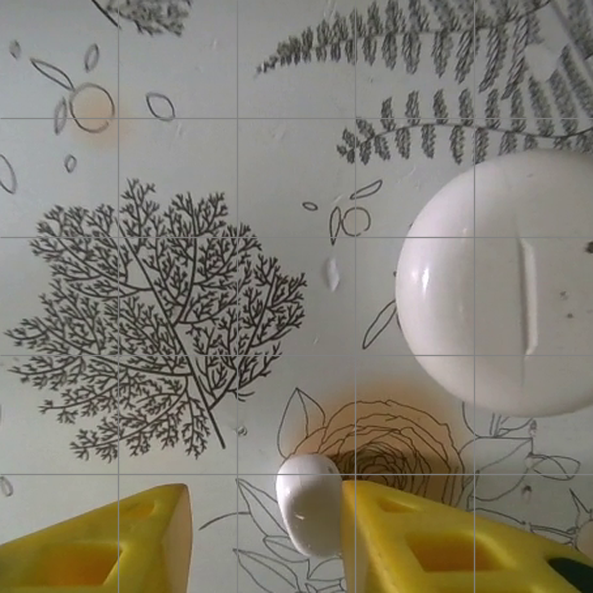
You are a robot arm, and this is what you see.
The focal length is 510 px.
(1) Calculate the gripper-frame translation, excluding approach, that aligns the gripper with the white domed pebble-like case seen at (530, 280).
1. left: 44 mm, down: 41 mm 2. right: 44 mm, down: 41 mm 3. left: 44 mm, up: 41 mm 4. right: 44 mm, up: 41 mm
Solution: 4. right: 44 mm, up: 41 mm
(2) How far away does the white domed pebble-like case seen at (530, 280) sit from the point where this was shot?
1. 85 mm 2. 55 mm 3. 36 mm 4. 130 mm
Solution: 1. 85 mm
